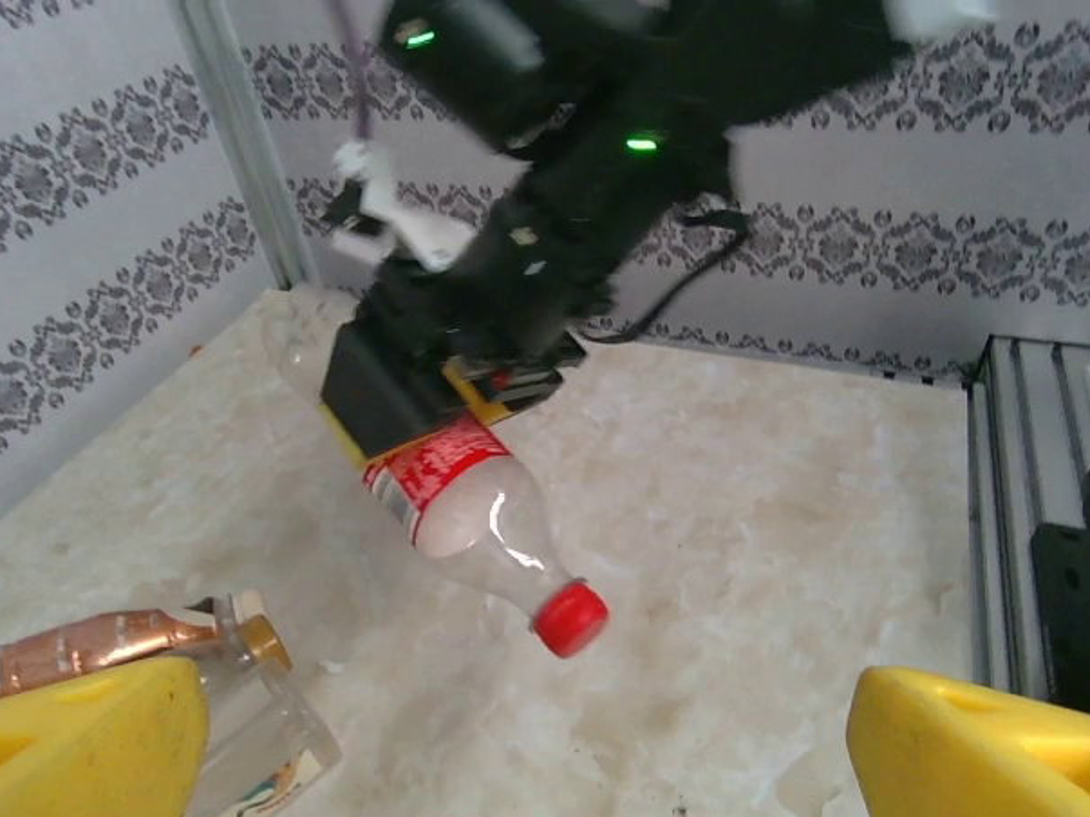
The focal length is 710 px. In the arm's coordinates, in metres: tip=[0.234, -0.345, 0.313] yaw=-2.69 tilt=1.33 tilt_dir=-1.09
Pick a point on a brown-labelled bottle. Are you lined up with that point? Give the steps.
Brown-labelled bottle: at (118, 642)
Spot straight below the gripper: below the image
Error right in the image ≈ -0.265 m
Error up in the image ≈ 0.186 m
Image right, in the arm's axes = (cos(yaw), sin(yaw)) = (cos(-2.69), sin(-2.69)) = (-0.900, -0.436)
Image up, in the arm's axes = (-sin(yaw), cos(yaw)) = (0.436, -0.900)
Move = error right · image right + error up · image up = -0.265 · (-0.900, -0.436) + 0.186 · (0.436, -0.900) = (0.320, -0.052) m
New position = tip + move = (0.234, -0.345) + (0.320, -0.052) = (0.554, -0.397) m
Distance to move = √(0.320² + (-0.052)²) = 0.324 m
Lined up (within 0.02 m)? 0.324 ≥ 0.02, so no
